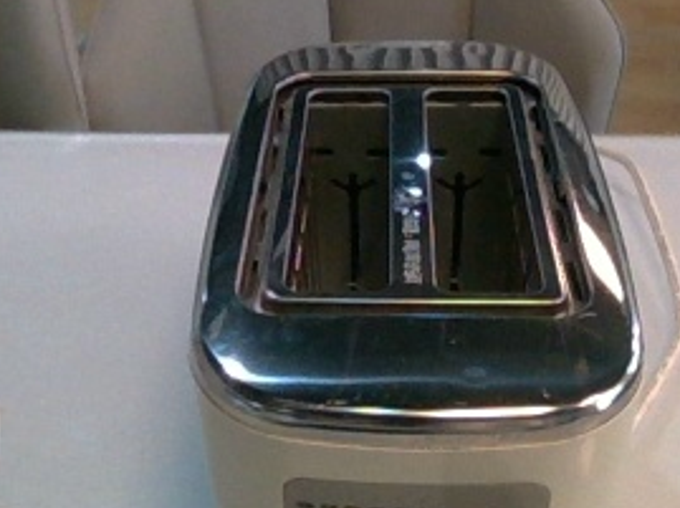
1. Point (395, 395) or point (337, 183): which one is farther away from the camera?
Point (337, 183).
2. Find the distance between point (668, 403) and the camera.
566 mm.
3. Which is closer: point (362, 97), point (458, 400)?
Point (458, 400).
4. Relative to the camera, is point (150, 21) nearer than point (438, 377)? Reply YES or NO.
NO.
